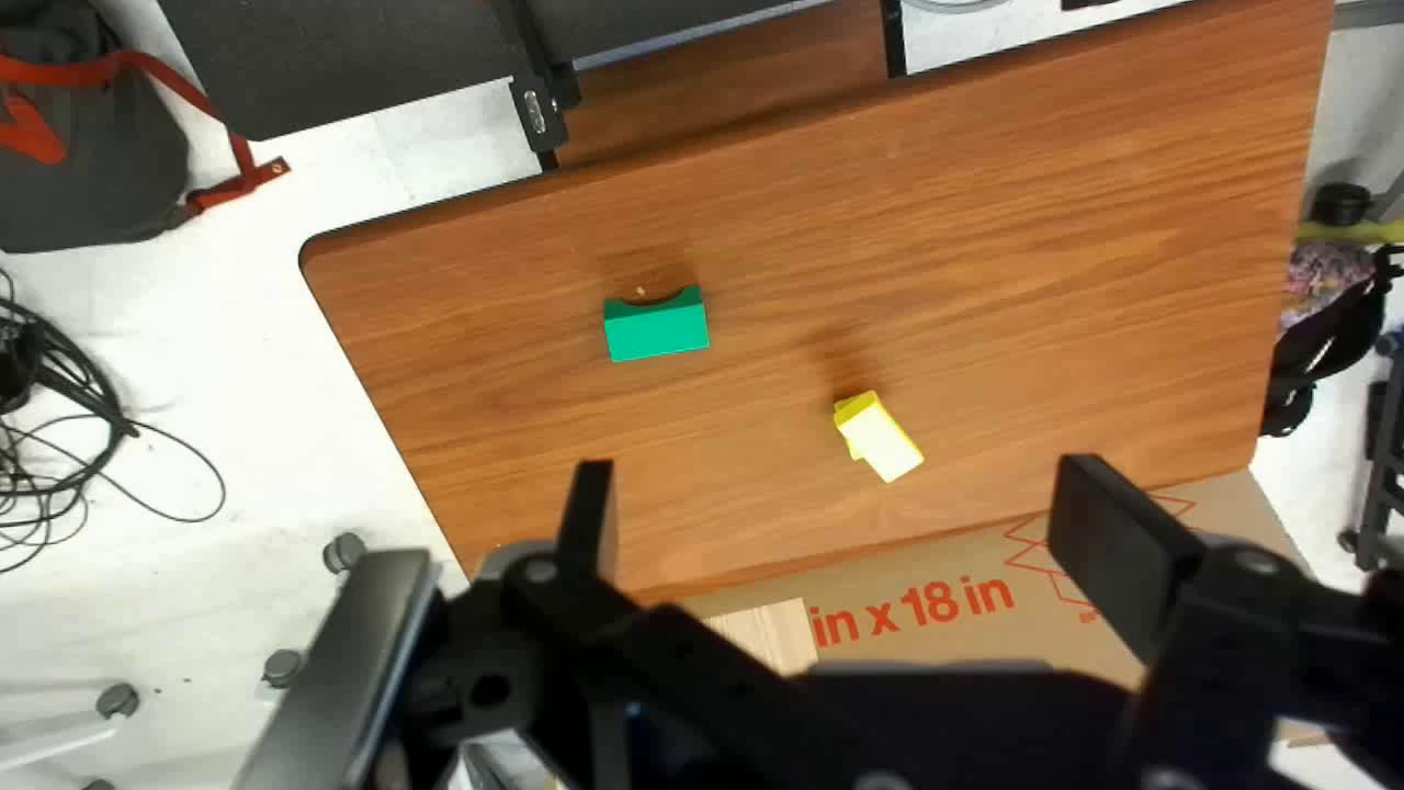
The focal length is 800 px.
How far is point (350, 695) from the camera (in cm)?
8.6
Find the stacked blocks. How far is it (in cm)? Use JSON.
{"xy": [880, 438], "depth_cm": 51.7}
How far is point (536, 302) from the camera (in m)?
0.496
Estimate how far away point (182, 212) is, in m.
1.173
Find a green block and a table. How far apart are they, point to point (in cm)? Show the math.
Green block: pixel (656, 327), depth ≈ 47.9 cm
Table: pixel (1042, 219), depth ≈ 49.2 cm
Difference across the image ≈ 24.5 cm
Depth difference = 49.2 − 47.9 = 1.3 cm
Total distance = √(difference across the image² + depth difference²) = √(24.5² + 1.3²) = 24.5 cm
